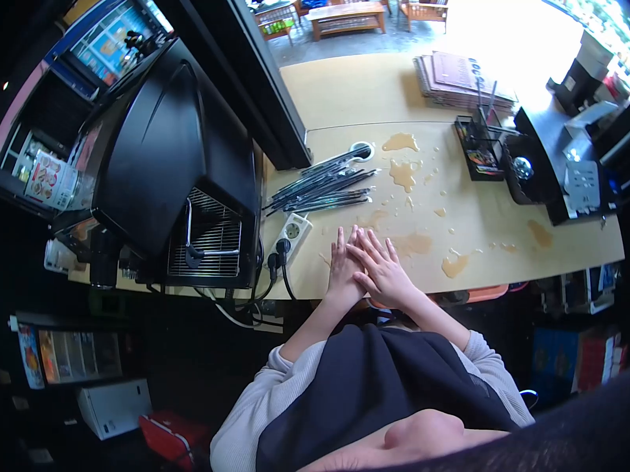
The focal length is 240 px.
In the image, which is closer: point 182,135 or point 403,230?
point 182,135

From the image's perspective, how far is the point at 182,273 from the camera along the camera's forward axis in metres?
0.553

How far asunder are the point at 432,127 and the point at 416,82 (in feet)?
0.654

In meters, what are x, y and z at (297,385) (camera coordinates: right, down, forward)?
(-0.024, 0.174, 0.244)

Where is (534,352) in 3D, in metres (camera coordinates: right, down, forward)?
(1.442, 0.771, 0.956)

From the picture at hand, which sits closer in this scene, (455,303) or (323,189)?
(323,189)

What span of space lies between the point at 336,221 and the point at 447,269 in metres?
0.289

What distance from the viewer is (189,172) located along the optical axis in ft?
1.035

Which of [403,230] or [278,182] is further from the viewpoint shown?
[278,182]

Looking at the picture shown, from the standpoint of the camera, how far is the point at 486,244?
19.11 inches

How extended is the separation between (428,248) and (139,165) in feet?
1.875

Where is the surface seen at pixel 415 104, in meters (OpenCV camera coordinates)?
(0.302, -0.414, 0.624)

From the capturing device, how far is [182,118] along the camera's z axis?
29.2 centimetres

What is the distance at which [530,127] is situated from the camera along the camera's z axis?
0.434 metres

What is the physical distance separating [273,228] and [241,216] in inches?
3.74

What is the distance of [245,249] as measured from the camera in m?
0.546

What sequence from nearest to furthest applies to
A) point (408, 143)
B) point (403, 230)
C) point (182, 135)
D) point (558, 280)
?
point (182, 135) → point (403, 230) → point (408, 143) → point (558, 280)

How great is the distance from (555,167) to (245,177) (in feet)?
2.623

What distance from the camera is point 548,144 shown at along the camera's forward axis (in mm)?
399

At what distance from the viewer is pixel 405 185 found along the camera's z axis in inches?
22.33

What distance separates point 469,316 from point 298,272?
131.4 cm

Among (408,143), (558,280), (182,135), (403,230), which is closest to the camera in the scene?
(182,135)

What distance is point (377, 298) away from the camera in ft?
1.379
